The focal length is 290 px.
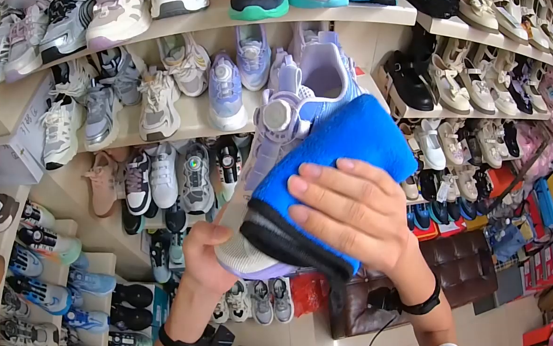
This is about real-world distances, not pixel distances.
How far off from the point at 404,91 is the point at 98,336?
1383mm

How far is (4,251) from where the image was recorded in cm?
45.4

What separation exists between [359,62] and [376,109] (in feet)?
2.369

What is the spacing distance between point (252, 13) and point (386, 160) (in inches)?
11.50

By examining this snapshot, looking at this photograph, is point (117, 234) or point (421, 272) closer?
point (421, 272)

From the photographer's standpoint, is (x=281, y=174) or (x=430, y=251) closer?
(x=281, y=174)

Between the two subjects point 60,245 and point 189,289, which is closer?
point 189,289

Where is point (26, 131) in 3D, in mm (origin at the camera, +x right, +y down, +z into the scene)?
(-644, -116, 538)

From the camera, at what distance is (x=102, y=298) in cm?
94.1

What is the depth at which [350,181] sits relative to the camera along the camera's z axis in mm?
209

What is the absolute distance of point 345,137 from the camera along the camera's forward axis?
8.71 inches

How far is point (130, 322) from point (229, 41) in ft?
3.969

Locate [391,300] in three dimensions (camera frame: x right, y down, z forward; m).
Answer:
(0.170, 0.177, 0.359)

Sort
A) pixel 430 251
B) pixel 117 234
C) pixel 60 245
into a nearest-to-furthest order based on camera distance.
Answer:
pixel 60 245 < pixel 117 234 < pixel 430 251

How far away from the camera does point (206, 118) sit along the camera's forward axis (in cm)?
71.9

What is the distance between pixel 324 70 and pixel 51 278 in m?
0.967

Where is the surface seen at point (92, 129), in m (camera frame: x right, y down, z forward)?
(-0.464, -0.114, 0.623)

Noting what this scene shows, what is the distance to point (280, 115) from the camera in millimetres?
240

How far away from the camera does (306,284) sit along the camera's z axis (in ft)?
4.781

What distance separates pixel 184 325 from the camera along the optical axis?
0.334m

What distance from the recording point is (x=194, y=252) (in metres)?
0.274

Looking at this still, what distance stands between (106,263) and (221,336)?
949mm

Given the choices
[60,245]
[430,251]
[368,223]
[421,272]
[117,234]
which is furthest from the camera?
[430,251]
